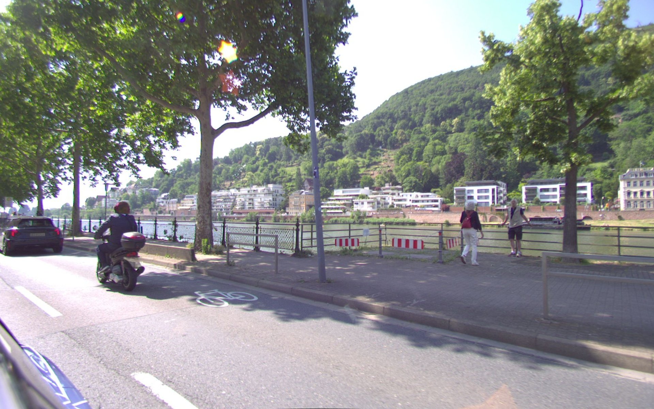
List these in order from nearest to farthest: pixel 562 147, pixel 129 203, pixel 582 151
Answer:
pixel 129 203, pixel 582 151, pixel 562 147

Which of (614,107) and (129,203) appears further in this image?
(614,107)

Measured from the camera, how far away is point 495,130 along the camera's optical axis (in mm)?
10823

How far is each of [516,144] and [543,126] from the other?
3.97ft

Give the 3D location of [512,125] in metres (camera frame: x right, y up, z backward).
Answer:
(6.43, 2.54, -11.43)

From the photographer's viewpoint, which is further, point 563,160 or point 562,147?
point 562,147

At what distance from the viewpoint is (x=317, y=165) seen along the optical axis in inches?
282

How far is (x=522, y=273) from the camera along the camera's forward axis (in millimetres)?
8200

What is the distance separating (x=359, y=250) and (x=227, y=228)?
6.06 m

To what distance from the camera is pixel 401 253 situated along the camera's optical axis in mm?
12084

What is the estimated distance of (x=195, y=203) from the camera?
40.6 feet

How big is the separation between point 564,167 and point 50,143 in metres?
38.1

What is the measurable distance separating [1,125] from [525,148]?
2851cm

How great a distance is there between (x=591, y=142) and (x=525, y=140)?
5.87ft

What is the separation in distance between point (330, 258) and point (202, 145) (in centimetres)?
619

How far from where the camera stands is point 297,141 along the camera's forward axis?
15.9 metres

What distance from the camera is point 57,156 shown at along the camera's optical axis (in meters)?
29.3

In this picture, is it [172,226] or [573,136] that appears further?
[172,226]

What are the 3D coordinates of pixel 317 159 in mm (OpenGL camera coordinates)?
(-86, 899, -7211)

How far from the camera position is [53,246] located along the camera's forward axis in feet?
42.6

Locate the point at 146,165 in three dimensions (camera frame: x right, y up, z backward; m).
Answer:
(-14.45, 3.02, -28.00)

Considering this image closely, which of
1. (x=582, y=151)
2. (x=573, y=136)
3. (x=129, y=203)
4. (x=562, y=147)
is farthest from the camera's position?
(x=562, y=147)

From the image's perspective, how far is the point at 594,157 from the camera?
8.71m
